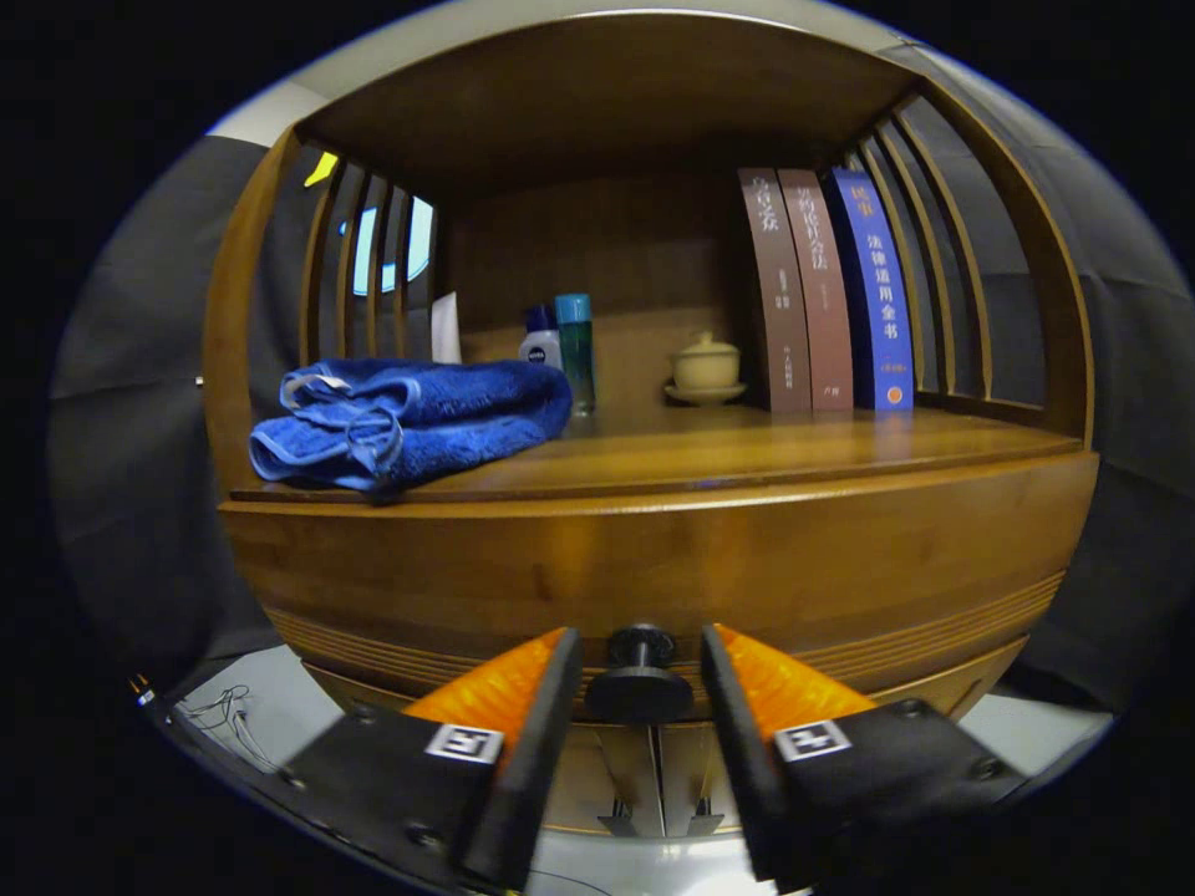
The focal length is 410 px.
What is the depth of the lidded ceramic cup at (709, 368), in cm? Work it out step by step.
True size: about 6.6 cm
Opposite edges: (672, 368), (738, 368)
Apparent size = 738 - 672 = 66 px
Depth = focal length * true size / apparent size = 410 * 6.6 / 66 = 41.0 cm
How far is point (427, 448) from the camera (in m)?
0.164
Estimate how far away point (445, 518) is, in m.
0.137
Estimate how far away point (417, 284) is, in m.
0.398
